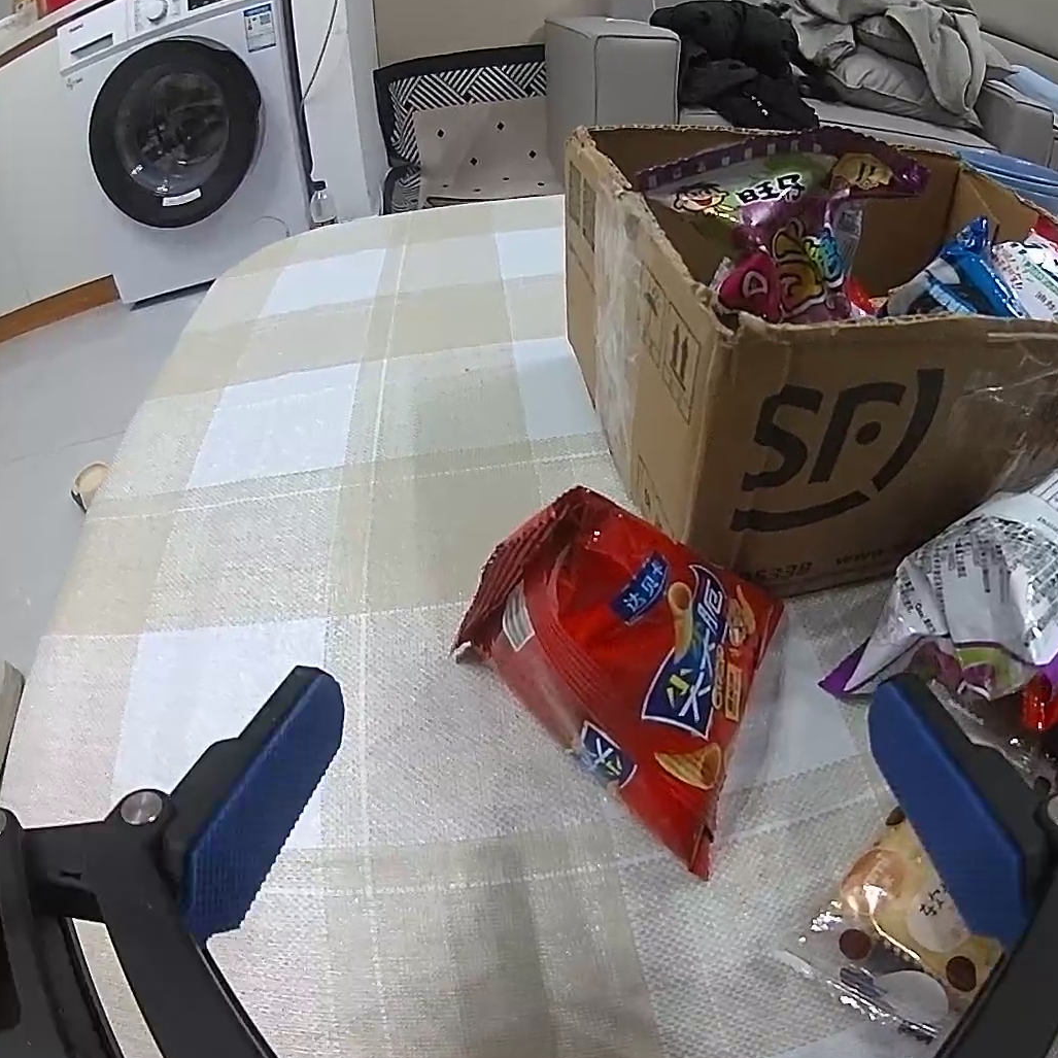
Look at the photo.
Turning the camera which way, right or left, would succeed in moving the brown cardboard box at pixel [934, 453] toward the centre of the frame? Answer: right
If someone blew on the purple-and-white bag at pixel [1007, 587] from the side facing the middle of the photo, which way would it drift in the image, right or left? Answer: right
Relative to the washing machine at pixel [182, 124], is steering to the left a move toward or away from it? Answer: toward
